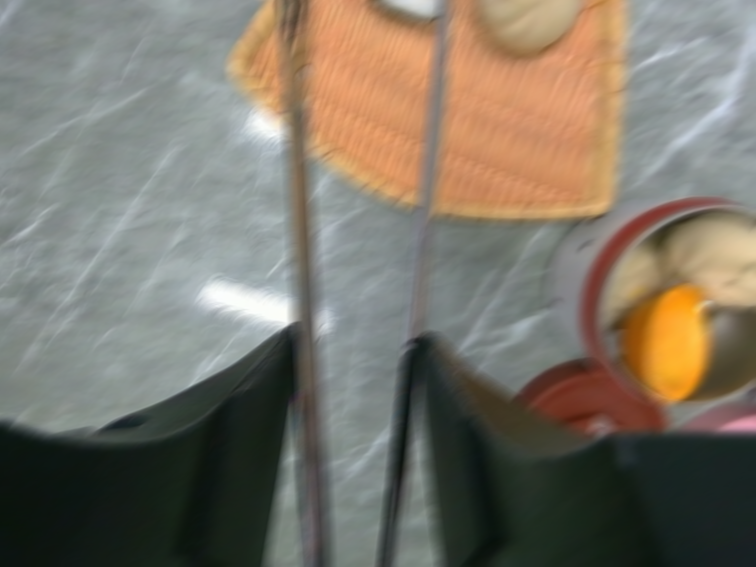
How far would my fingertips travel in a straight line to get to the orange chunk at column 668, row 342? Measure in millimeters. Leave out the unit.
203
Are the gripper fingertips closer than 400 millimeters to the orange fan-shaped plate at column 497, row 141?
yes
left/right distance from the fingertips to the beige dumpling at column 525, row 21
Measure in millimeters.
right: 85
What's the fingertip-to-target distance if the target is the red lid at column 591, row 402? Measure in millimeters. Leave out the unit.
241
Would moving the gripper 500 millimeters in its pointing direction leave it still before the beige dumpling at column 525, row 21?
no
